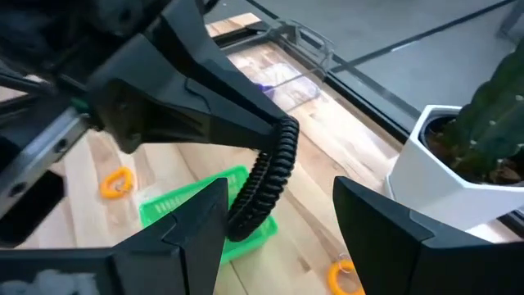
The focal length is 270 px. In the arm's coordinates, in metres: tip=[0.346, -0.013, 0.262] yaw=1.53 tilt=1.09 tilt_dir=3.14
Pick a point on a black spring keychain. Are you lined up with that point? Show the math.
Black spring keychain: at (266, 175)
Where the gripper would land if lowered straight down: (286, 190)
Gap right in the picture ~ -0.008 m
Gap up in the picture ~ 0.001 m
Picture right, in the arm's axes = (cos(yaw), sin(yaw)) = (cos(1.53), sin(1.53)) = (0.041, 0.999)
Picture up, in the arm's axes = (-sin(yaw), cos(yaw)) = (-0.999, 0.041)
Move = gap right * picture right + gap up * picture up = -0.008 * (0.041, 0.999) + 0.001 * (-0.999, 0.041) = (-0.001, -0.008) m
Goal = tip + move = (0.346, -0.013) + (-0.001, -0.008) = (0.345, -0.021) m
Length of the move = sqrt((-0.001)**2 + (-0.008)**2) = 0.008 m
Lined up (within 0.02 m)? 0.008 < 0.02, so yes
